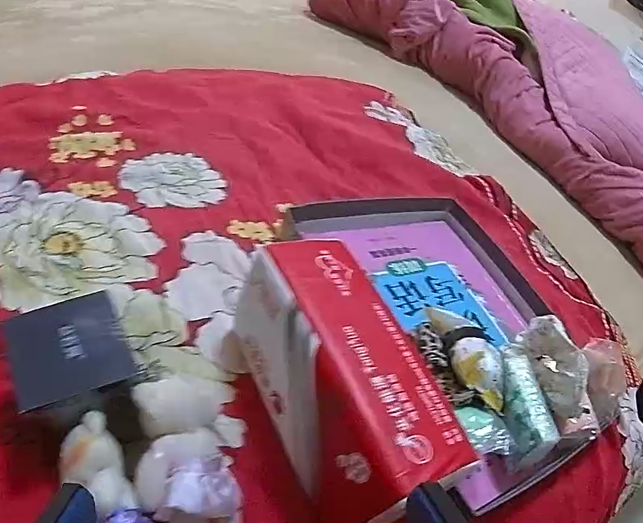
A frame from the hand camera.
* **point-to-point distance the bears @ x=154, y=466–the bed @ x=144, y=17:** 1.038m
* **the spot at pixel x=148, y=260–the spot at pixel x=159, y=250 distance:** 0.016m
* **the bed @ x=144, y=17 range from camera:** 0.938m
* **the spot at pixel x=79, y=399-to-spot at pixel x=298, y=9 depth gap:** 1.035m
* **the spot at pixel x=507, y=131 compared to the bears @ x=154, y=466, nearer:** the bears @ x=154, y=466
* **the spot at pixel x=456, y=391 depth:** 0.317m
* **true distance the spot at pixel x=456, y=391 to the spot at pixel x=507, y=131:** 0.729m
